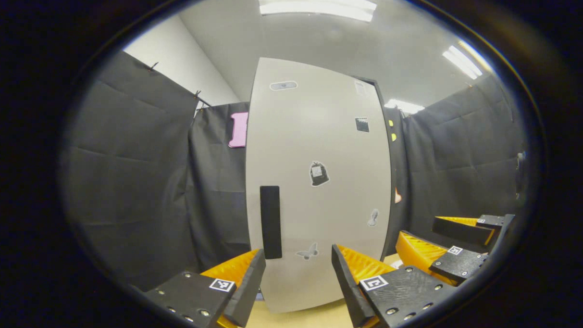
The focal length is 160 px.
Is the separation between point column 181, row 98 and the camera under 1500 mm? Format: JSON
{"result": true}

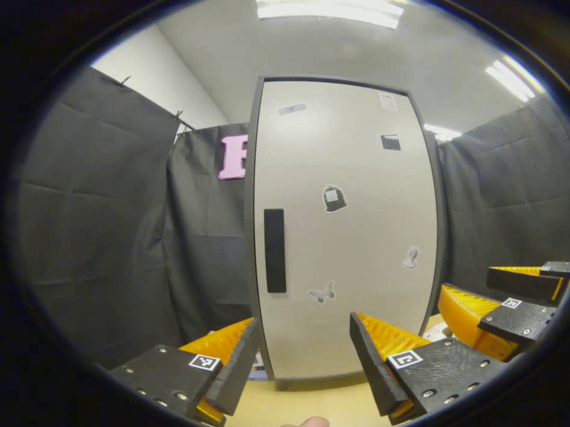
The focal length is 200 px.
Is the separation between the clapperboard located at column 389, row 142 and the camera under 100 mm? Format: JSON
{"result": false}

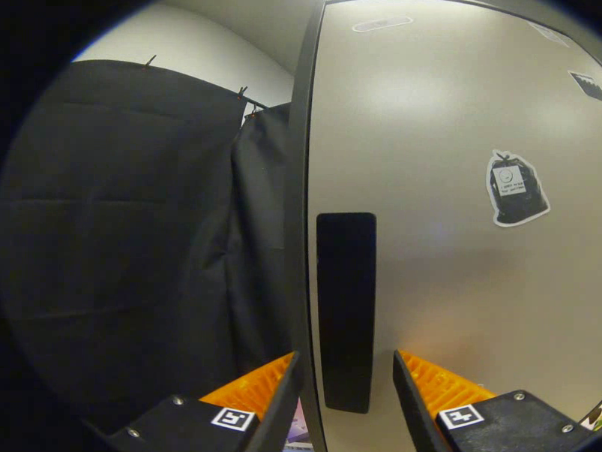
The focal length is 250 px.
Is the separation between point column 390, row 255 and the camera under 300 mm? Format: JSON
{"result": true}

